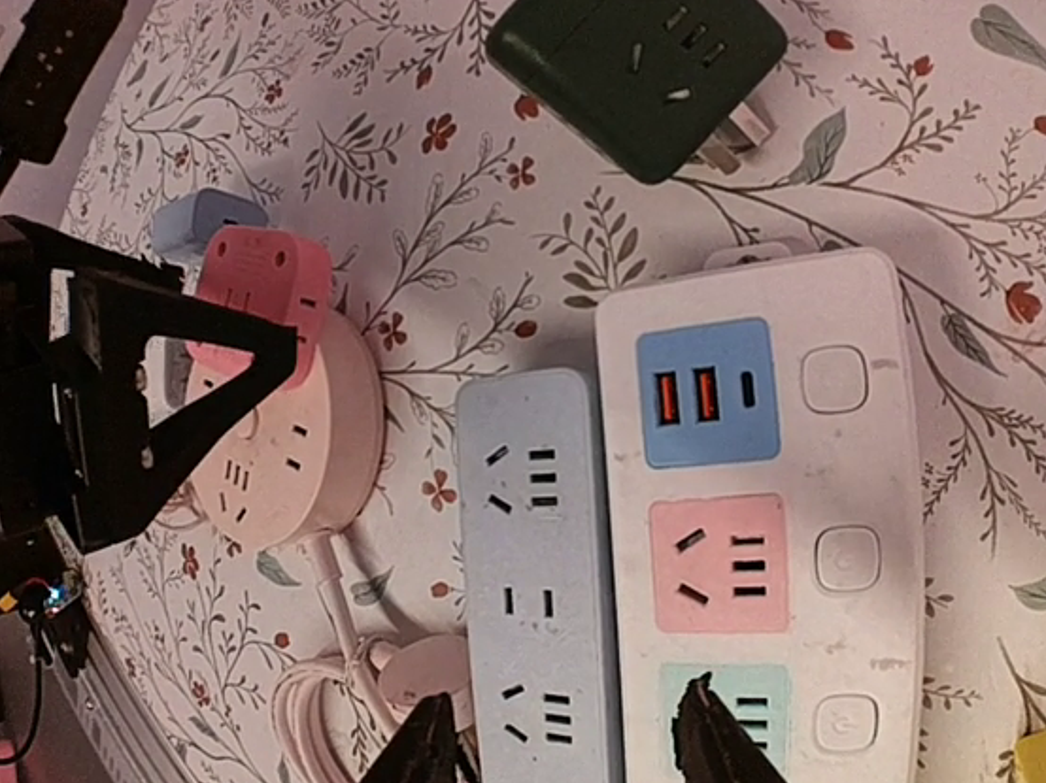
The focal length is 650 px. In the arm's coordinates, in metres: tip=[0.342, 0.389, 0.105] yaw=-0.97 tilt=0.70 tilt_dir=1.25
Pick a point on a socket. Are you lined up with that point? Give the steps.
Socket: pixel (531, 485)
Where the gripper would land, going straight down: (683, 623)
Offset right in the picture ~ -0.043 m
Offset up in the picture ~ 0.034 m
Picture right, in the arm's axes = (cos(yaw), sin(yaw)) = (cos(-0.97), sin(-0.97)) = (0.565, -0.825)
Picture up, in the arm's axes = (-sin(yaw), cos(yaw)) = (0.825, 0.565)
Move = offset right * picture right + offset up * picture up = -0.043 * (0.565, -0.825) + 0.034 * (0.825, 0.565) = (0.004, 0.055) m
Target = tip + move = (0.342, 0.389) + (0.004, 0.055) = (0.346, 0.444) m
Distance to move = sqrt(0.004**2 + 0.055**2) = 0.055 m
Lined up (within 0.02 m)? 0.055 >= 0.02, so no
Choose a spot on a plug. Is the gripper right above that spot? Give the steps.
Plug: pixel (641, 42)
Where the gripper would land, going straight down: (683, 623)
Offset right in the picture ~ 0.005 m (measured in the arm's xy plane; from this camera angle, the point appears left of the landing spot)
Offset up in the picture ~ 0.137 m
Picture right, in the arm's axes = (cos(yaw), sin(yaw)) = (cos(-0.97), sin(-0.97)) = (0.565, -0.825)
Picture up, in the arm's axes = (-sin(yaw), cos(yaw)) = (0.825, 0.565)
Move = offset right * picture right + offset up * picture up = 0.005 * (0.565, -0.825) + 0.137 * (0.825, 0.565) = (0.116, 0.073) m
Target = tip + move = (0.342, 0.389) + (0.116, 0.073) = (0.458, 0.462) m
Distance to move = sqrt(0.116**2 + 0.073**2) = 0.137 m
Lined up (within 0.02 m)? 0.137 >= 0.02, so no
